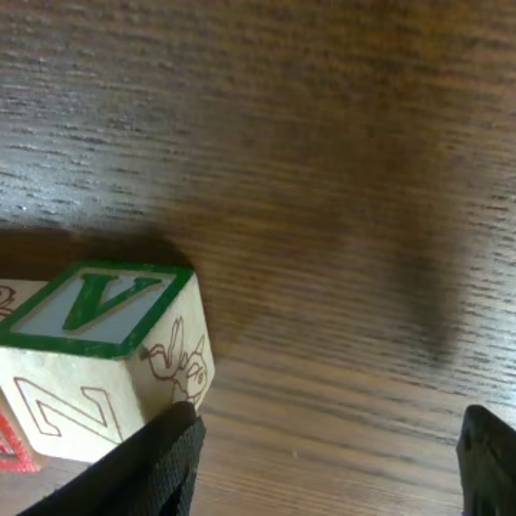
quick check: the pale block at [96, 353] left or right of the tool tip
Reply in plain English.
To line up with the pale block at [96, 353], the gripper must shift left.
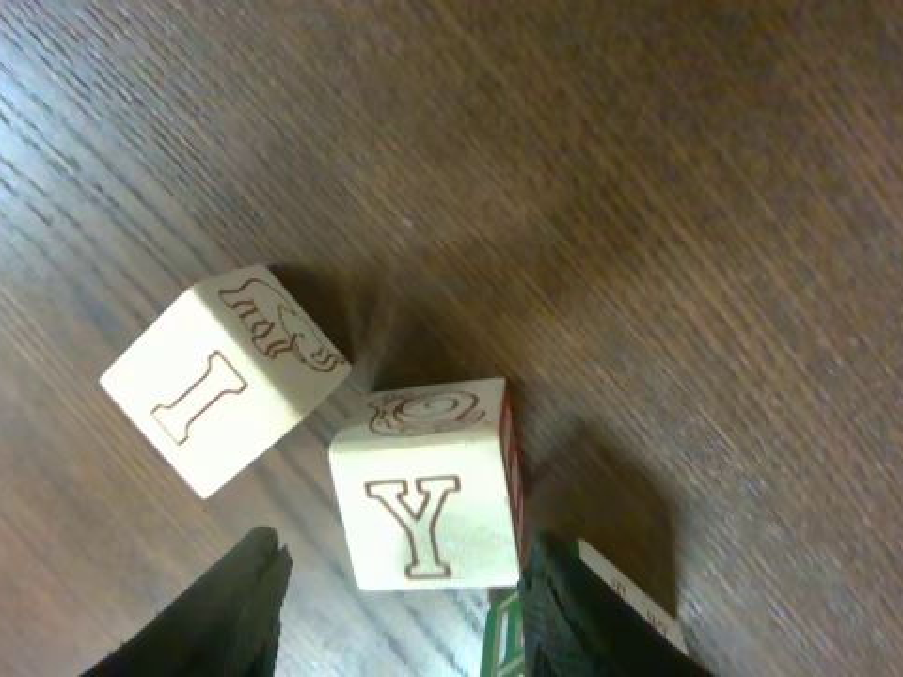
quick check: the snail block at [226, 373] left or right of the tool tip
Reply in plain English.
To line up with the snail block at [226, 373], the gripper must shift left.
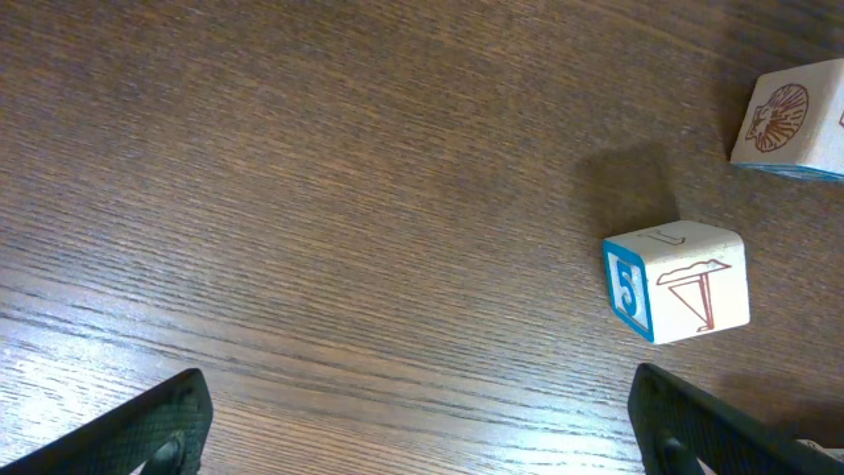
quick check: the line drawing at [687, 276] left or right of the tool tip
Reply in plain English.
To line up with the line drawing at [687, 276], the gripper must shift right.
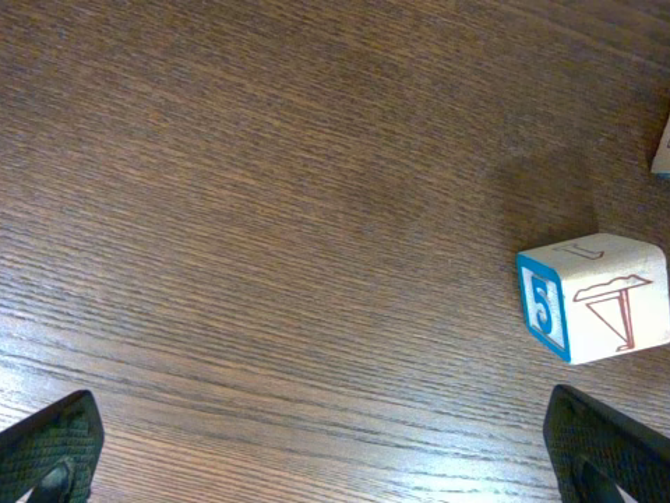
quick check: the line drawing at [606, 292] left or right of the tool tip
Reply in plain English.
To line up with the line drawing at [606, 292], the gripper must shift right.
